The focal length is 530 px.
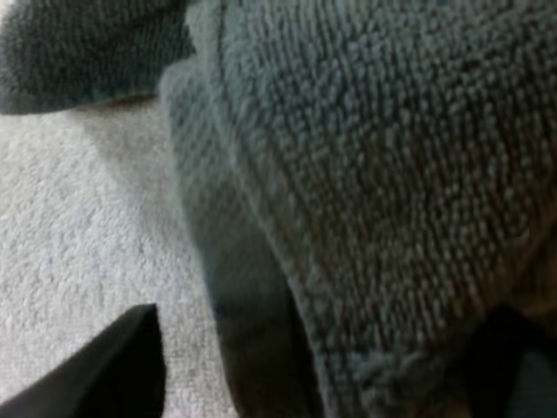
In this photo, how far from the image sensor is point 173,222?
187 millimetres

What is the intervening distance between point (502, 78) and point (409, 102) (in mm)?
15

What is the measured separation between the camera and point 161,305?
17.9 cm

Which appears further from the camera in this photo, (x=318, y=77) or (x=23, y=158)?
(x=23, y=158)

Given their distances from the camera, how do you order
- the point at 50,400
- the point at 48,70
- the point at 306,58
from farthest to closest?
the point at 48,70 > the point at 306,58 > the point at 50,400

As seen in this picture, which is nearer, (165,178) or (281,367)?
(281,367)

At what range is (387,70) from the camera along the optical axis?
0.293ft

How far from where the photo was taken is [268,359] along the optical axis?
0.105 m

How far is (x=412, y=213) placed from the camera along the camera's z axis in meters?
0.092

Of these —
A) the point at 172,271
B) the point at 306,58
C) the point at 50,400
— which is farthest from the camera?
the point at 172,271

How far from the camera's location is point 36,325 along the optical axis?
18.5cm

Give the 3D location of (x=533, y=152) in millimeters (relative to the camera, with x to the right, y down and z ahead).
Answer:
(41, -11, 88)

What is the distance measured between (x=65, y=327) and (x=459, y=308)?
142 mm

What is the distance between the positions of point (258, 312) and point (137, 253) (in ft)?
0.315

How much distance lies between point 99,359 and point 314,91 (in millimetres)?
57

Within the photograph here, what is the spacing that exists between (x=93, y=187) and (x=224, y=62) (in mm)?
123

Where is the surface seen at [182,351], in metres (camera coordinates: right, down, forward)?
(-0.033, 0.044, 0.173)

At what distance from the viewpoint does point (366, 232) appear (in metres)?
0.092

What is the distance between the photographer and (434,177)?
0.090 metres

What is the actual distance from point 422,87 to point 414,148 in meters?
0.010

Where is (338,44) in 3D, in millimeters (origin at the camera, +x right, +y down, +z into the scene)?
(9, -30, 92)

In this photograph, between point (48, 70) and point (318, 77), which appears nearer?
point (318, 77)

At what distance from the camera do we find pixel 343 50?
3.60 inches
